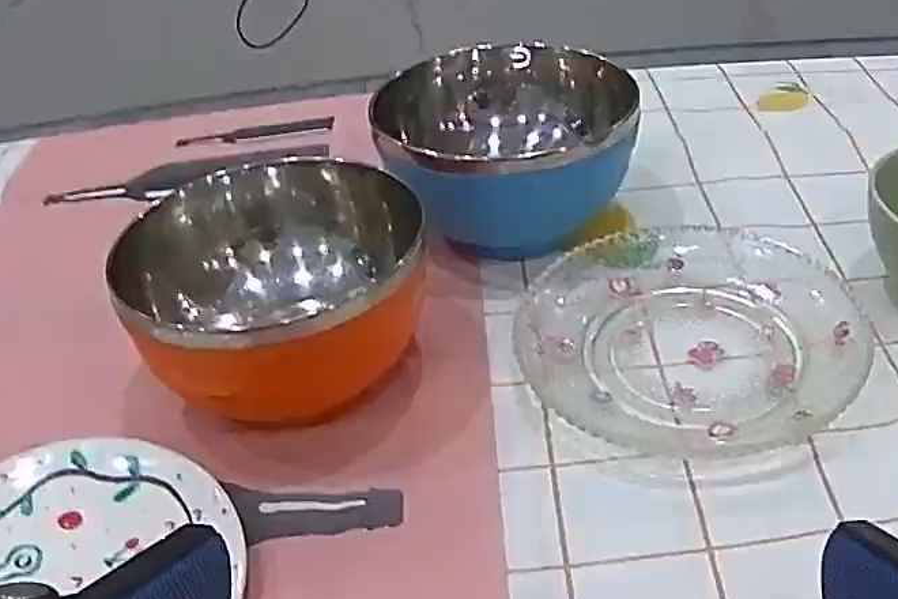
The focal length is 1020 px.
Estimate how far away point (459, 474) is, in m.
0.379
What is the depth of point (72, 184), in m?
0.587
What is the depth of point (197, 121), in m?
0.642
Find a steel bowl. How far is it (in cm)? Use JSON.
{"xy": [265, 290], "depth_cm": 41.7}
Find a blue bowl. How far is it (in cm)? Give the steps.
Position in the image: (463, 124)
Edge pixels: (378, 151), (632, 151)
Span in the image = 632 - 378 = 254 px
True span ~ 11.3 cm
Distance = focal length * true span / span in the image = 1020 * 11.3 / 254 = 45.4 cm
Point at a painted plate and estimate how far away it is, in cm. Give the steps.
Position in the image: (682, 339)
Edge pixels: (514, 343), (874, 343)
Span in the image = 874 - 514 = 360 px
True span ~ 15.5 cm
Distance = focal length * true span / span in the image = 1020 * 15.5 / 360 = 43.9 cm
